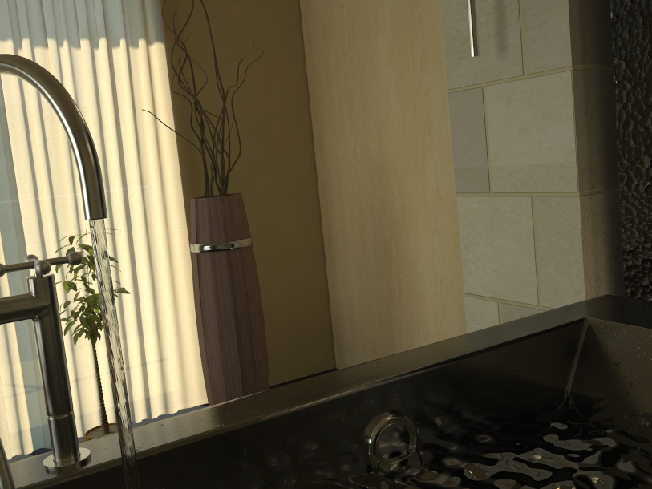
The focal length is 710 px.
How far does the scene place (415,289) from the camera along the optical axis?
295cm

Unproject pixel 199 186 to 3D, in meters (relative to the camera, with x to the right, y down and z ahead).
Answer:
(-0.57, -0.26, 3.20)

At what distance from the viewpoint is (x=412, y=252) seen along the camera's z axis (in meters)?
2.93

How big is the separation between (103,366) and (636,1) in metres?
2.41

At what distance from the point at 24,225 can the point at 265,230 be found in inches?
41.8

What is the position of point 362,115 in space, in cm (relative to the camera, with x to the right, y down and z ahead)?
(16, -56, 309)

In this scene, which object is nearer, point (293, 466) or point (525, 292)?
point (293, 466)

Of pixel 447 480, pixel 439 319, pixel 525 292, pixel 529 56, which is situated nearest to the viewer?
pixel 447 480

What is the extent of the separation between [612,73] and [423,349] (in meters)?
1.04

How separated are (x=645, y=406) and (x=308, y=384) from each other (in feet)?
1.74

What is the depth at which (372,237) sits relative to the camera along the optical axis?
3.16 metres

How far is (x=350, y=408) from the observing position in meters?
1.01

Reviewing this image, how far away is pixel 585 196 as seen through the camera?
69.6 inches

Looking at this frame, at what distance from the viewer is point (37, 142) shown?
2.82 meters

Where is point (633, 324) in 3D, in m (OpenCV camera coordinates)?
(0.52, 0.13, 1.19)

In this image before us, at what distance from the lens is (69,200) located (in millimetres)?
2896

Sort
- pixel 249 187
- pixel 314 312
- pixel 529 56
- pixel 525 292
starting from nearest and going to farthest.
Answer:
pixel 529 56 → pixel 525 292 → pixel 249 187 → pixel 314 312

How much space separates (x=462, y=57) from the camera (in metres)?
2.04

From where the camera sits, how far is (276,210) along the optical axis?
11.2ft

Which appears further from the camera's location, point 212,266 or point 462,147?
point 212,266

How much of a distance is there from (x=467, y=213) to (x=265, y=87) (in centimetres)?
155

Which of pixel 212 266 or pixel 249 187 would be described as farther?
pixel 249 187

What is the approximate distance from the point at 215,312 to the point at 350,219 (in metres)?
1.04
